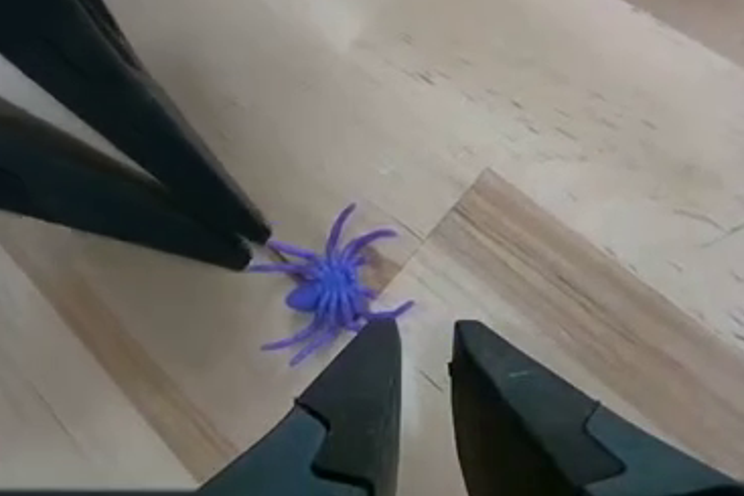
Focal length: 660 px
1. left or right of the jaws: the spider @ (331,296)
To grasp the spider @ (331,296), the jaws have to slide left.
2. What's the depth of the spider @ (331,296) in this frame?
The range from the camera to the spider @ (331,296) is 13.4 centimeters.
